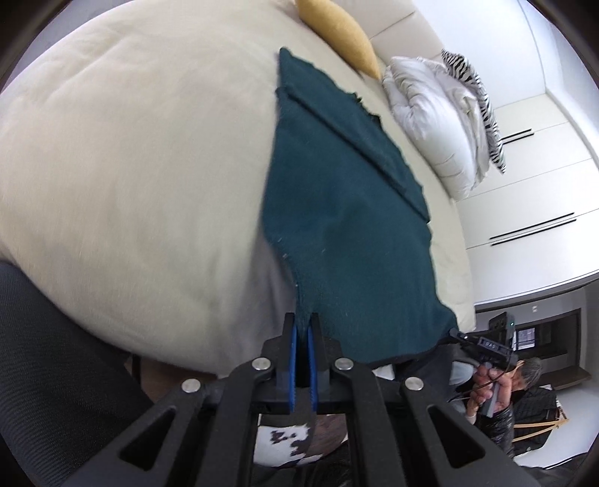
Estimate the distance between the camera and the point at column 289, row 404. (in centimetres)
Around 7.1 cm
Less than 10 cm from the camera: is that where the point at column 227, row 215 is?
No
Need to know the nearer one: the point at column 453, row 214 or the point at column 370, row 382.
The point at column 370, row 382
If I'm looking through this camera, how far away is the point at column 148, row 308 (centimetres)?
Around 11.1 cm
Identify the one closer to the camera: the point at column 271, row 299 or the point at column 288, row 192.
The point at column 271, row 299
In the actual world, the point at column 148, row 308 is how far from the point at column 288, row 192 (centimetres)?
Around 16.3 cm
